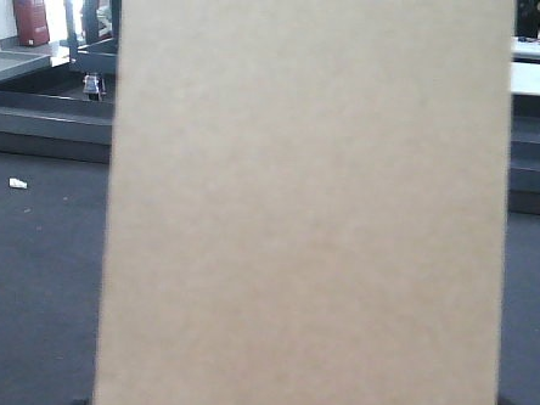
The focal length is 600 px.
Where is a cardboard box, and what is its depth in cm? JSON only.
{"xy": [302, 280], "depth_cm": 8.4}
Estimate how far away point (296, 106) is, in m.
0.09
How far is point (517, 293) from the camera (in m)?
0.80
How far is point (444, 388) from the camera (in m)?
0.08
